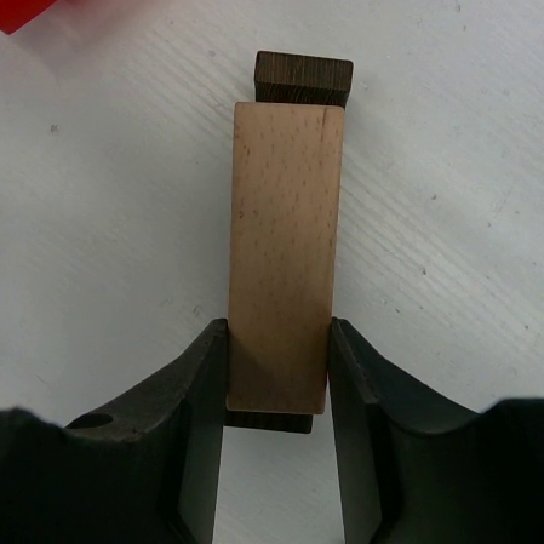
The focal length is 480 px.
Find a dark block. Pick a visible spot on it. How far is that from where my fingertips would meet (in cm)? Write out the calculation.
Where the fingertips would meet: pixel (281, 318), depth ≈ 14.9 cm
Dark block: pixel (303, 80), depth ≈ 14.7 cm
Ahead = object depth − fingertip depth = 14.7 − 14.9 = -0.2 cm
Right of the fingertips ≈ 0.7 cm
Down from the fingertips ≈ -7.3 cm
Total distance = √(ahead² + right² + down²) = √((-0.2)² + 0.7² + (-7.3)²) = 7.3 cm
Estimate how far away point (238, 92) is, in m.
0.173
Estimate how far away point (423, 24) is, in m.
0.170
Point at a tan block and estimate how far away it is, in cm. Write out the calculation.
Location: (288, 206)
Edges: (274, 411), (290, 105)
Size in the image = √((290 − 274)² + (411 − 105)²) = 306 px
True size ≈ 9.1 cm
Depth = focal length × true size ÷ size in the image = 480 × 9.1 ÷ 306 = 14.3 cm
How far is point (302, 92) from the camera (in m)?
0.150
